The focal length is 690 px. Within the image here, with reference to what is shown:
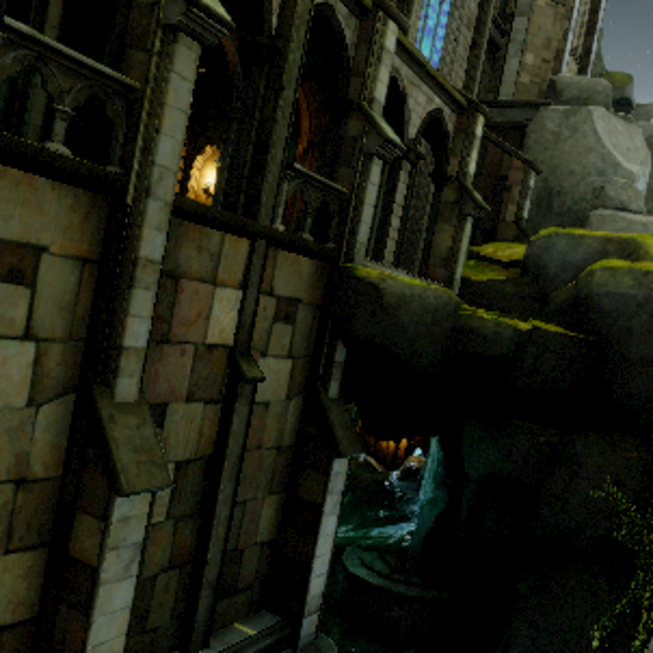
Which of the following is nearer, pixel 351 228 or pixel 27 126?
pixel 27 126

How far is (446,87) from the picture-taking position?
1906 centimetres

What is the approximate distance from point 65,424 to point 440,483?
13.6 m

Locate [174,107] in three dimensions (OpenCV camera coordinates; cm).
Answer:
(-219, -317, 1026)

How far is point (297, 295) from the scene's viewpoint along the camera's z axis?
47.8 ft

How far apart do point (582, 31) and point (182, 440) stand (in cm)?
2970

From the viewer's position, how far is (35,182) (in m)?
9.22

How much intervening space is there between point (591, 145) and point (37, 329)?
22.8 meters

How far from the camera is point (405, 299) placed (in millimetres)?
14982

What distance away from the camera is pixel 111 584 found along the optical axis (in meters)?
10.1

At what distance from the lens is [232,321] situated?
42.5 ft

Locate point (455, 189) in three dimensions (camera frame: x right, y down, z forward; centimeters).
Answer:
(383, -403, 2038)

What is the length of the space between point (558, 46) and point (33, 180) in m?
26.3

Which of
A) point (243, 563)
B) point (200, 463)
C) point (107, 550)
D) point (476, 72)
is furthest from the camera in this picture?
point (476, 72)

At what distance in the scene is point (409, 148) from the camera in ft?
58.8

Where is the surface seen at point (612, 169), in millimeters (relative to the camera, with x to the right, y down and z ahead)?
(10902, -5924, 25877)

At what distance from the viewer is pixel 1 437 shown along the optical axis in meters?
9.41

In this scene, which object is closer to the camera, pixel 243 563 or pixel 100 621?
pixel 100 621

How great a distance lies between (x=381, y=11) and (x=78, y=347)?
9.96 meters

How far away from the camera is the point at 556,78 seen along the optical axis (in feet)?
92.9

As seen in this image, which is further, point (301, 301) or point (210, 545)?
point (301, 301)

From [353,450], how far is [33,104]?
901 centimetres

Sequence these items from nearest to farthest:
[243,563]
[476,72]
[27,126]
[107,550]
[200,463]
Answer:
[107,550] → [27,126] → [200,463] → [243,563] → [476,72]
